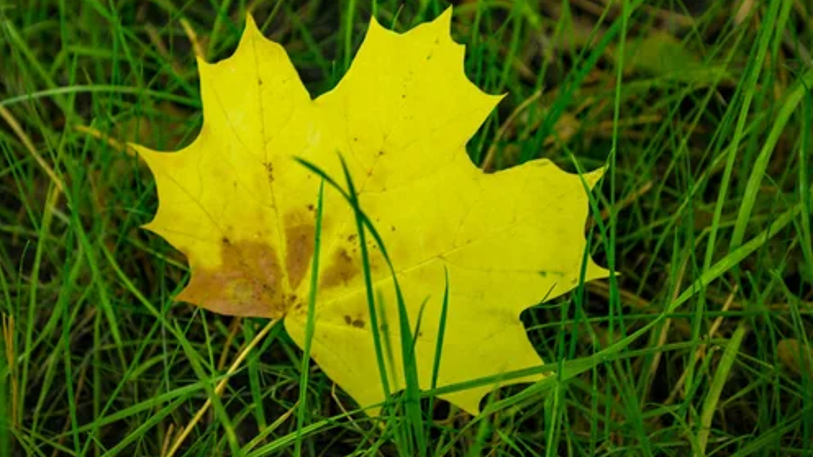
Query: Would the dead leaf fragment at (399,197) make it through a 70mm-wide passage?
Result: No
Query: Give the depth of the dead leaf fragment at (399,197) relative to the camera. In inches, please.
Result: 17.2in
